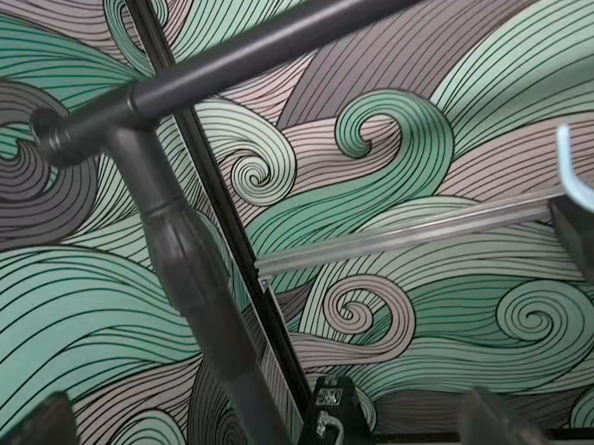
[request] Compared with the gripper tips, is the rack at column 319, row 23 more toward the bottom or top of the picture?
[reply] top
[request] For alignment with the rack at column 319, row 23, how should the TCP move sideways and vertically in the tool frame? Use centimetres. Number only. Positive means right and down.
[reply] [2, -7]
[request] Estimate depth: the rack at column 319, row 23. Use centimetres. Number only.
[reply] 15
